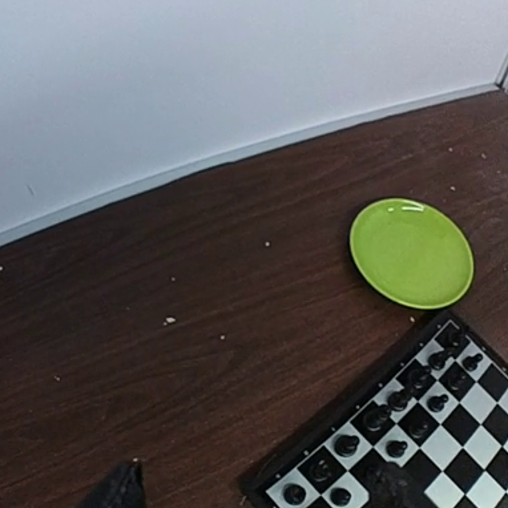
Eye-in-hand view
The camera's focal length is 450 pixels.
* **gripper lateral delta to the green plate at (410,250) (mm):** right by 177
* **fingertips to the board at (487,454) along approach axis (mm):** 183
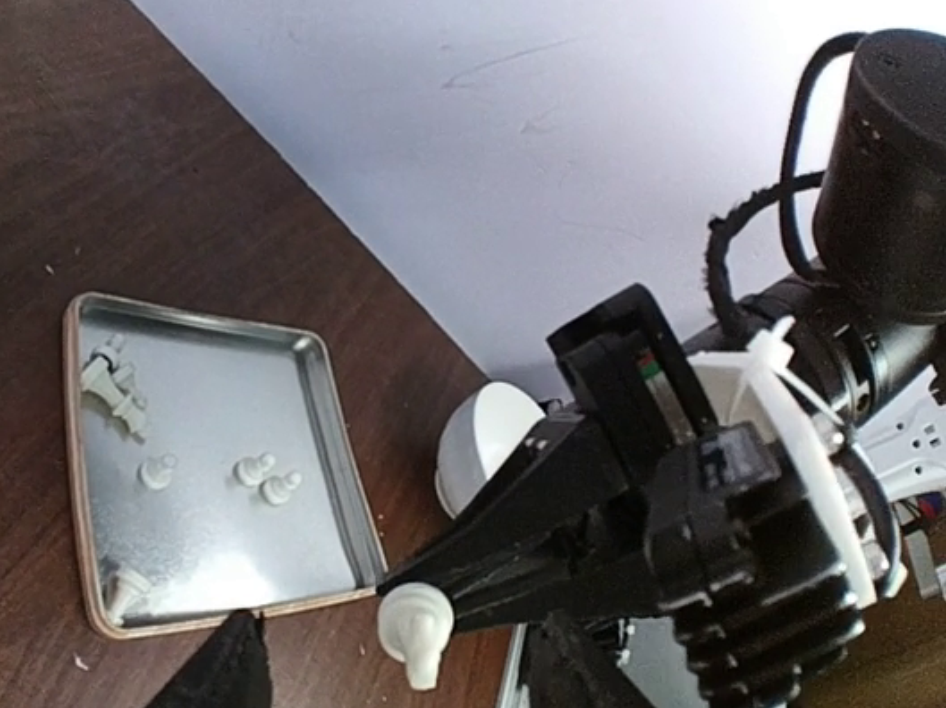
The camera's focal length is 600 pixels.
* **gripper lateral delta to the metal tray at (238,390) (mm):** left by 93
* **fingertips to the metal tray at (238,390) along approach axis (mm):** 229
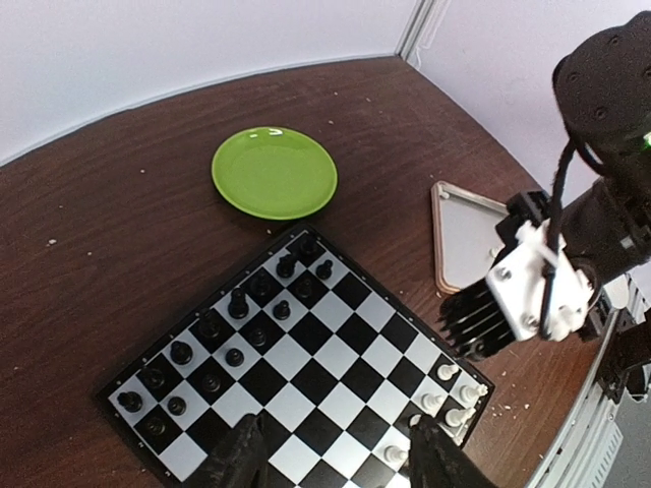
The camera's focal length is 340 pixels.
* **gripper lateral delta to the green plate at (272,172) (mm):** left by 81
* **fingertips to the green plate along approach axis (mm):** 345
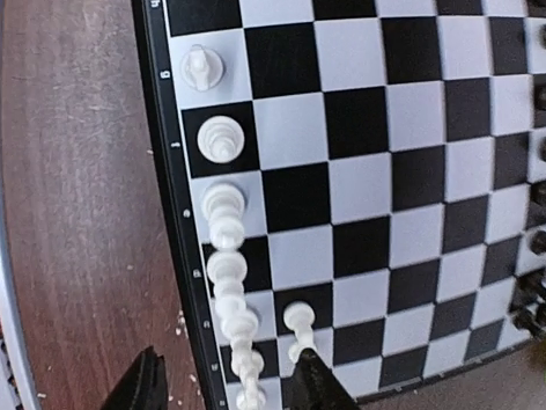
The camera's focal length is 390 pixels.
* **gripper lateral delta to the board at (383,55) (mm):** right by 72
* **fingertips to the white pawn at (299,316) along approach axis (mm):** 77
